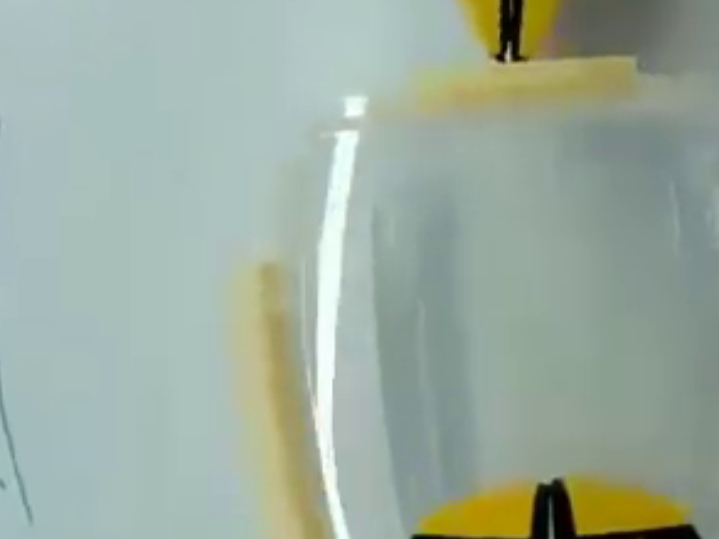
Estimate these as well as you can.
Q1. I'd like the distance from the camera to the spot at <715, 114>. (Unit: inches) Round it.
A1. Roughly 6 in

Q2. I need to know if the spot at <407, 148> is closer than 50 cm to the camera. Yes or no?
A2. Yes

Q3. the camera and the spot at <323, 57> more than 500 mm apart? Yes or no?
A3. No

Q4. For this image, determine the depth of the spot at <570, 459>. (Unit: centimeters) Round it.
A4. Roughly 19 cm

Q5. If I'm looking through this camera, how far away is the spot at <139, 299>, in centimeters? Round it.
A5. Roughly 25 cm

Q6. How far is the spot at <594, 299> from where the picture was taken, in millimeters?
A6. Roughly 183 mm

